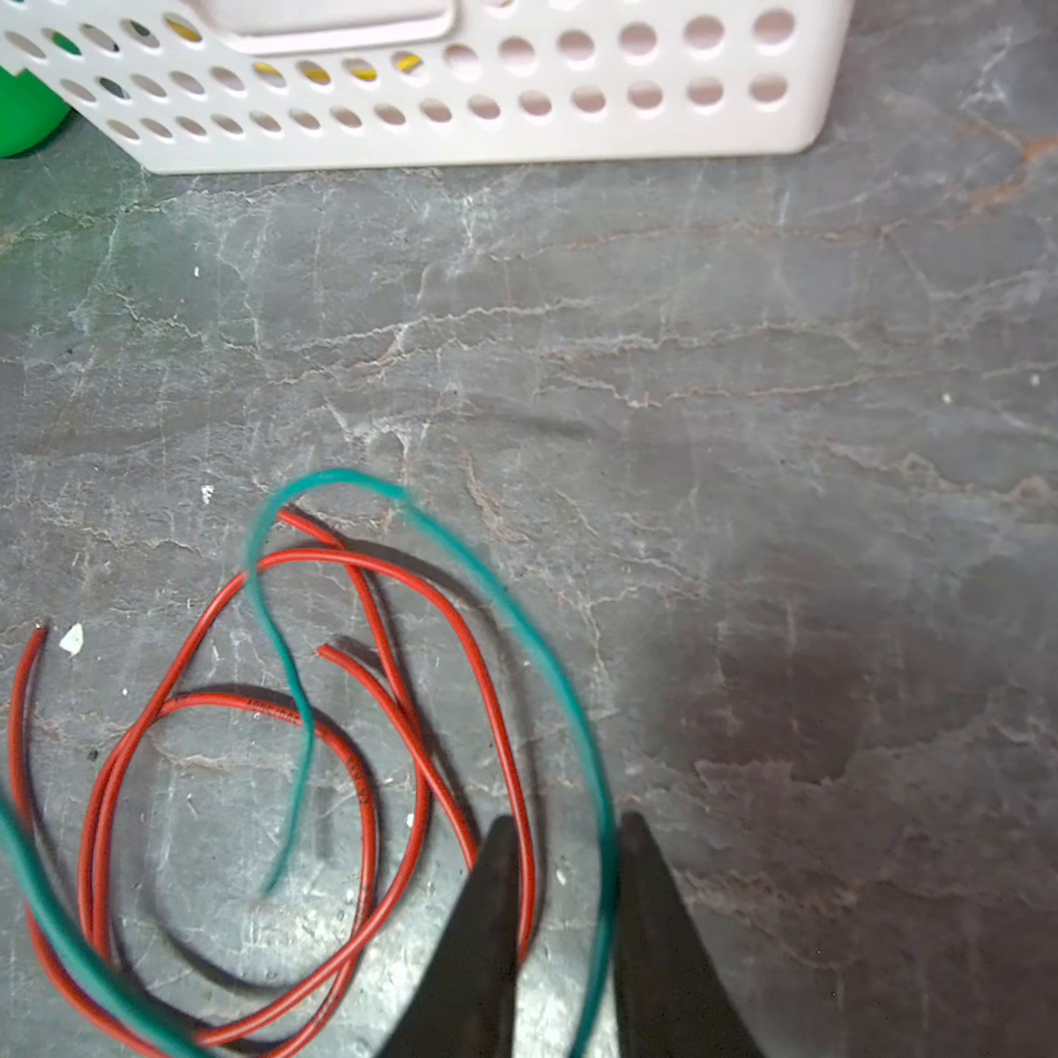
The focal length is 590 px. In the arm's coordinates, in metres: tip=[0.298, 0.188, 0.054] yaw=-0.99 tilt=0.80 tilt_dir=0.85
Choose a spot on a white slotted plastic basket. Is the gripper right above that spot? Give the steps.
White slotted plastic basket: pixel (446, 82)
Going straight down, the gripper lands at: (610, 816)
Offset right in the picture ~ -0.032 m
Offset up in the picture ~ 0.168 m
Picture right, in the arm's axes = (cos(yaw), sin(yaw)) = (cos(-0.99), sin(-0.99)) = (0.549, -0.836)
Picture up, in the arm's axes = (-sin(yaw), cos(yaw)) = (0.836, 0.549)
Move = offset right * picture right + offset up * picture up = -0.032 * (0.549, -0.836) + 0.168 * (0.836, 0.549) = (0.123, 0.119) m
Target = tip + move = (0.298, 0.188) + (0.123, 0.119) = (0.421, 0.307) m
Length of the move = sqrt(0.123**2 + 0.119**2) = 0.171 m
Lined up (within 0.02 m)? 0.171 >= 0.02, so no
